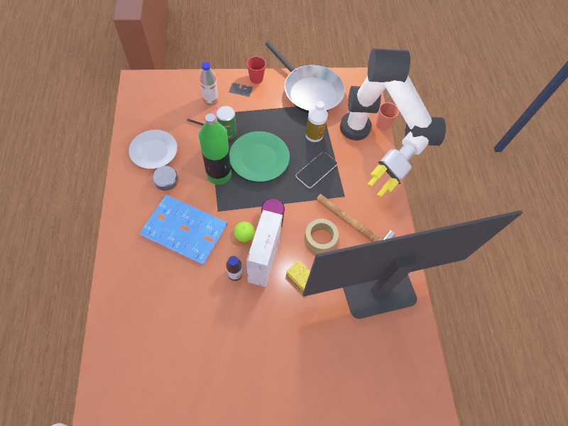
1. Along the viewing direction, how far away is the plate at column 153, row 149? Use metres.
approx. 1.5m
2. Compute the depth of the bottle at column 215, row 150 in camera coordinates. Use metres.
approx. 1.3m
3. How long would a straight line from pixel column 257, row 185 to the cup at column 387, row 111 be? Use metres.
approx. 0.6m
4. Need the farther of the cup at column 387, row 111 and pixel column 205, row 219 from the camera.
the cup at column 387, row 111
5. What's the distance between pixel column 205, row 219 and the plate at column 153, row 149? Use metres.
approx. 0.4m
6. How far off is pixel column 209, row 167 from whoever took this picture? Use metres.
approx. 1.4m
